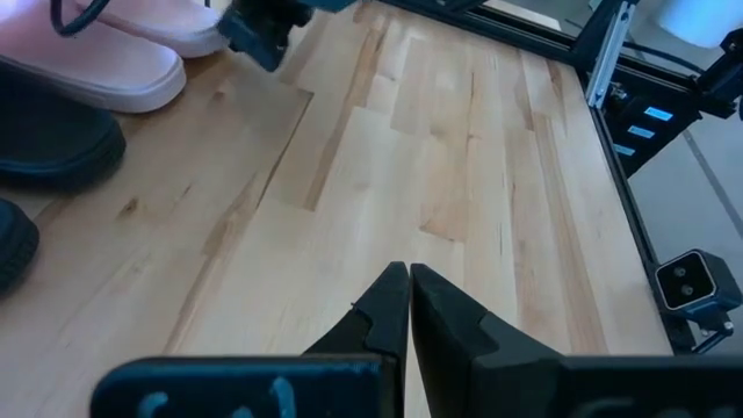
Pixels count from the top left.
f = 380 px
> From the wrist camera view, is the black slide at (63, 144) on the gripper's left side? True or false?
true
> What left-right shift would put the TCP in line with the pink slide at (117, 71)?
About 23.6 centimeters left.
> Work out how far the black slide at (63, 144) is from the camera's viewpoint.
Maybe 26.7 centimeters.
